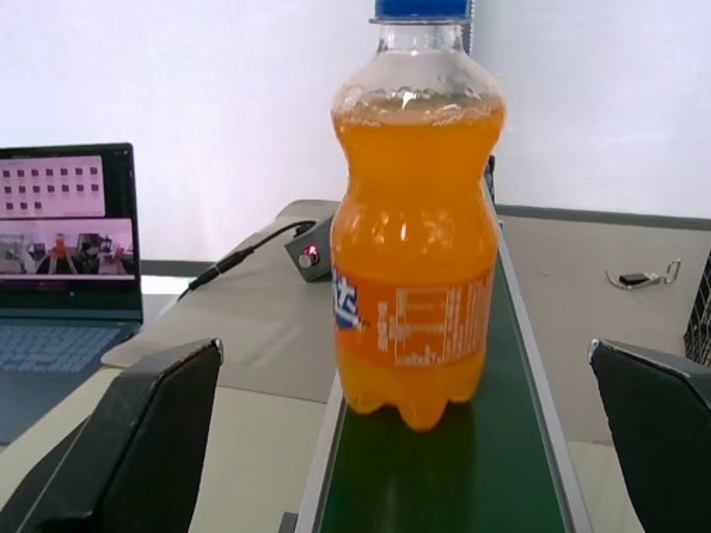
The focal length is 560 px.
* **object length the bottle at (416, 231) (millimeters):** 140
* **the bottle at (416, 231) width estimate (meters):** 0.06
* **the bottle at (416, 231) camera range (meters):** 0.19
